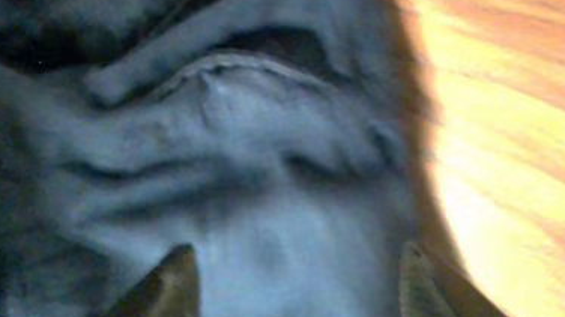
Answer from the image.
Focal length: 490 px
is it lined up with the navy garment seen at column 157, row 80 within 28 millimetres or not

No

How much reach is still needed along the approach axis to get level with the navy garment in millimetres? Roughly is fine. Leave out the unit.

129

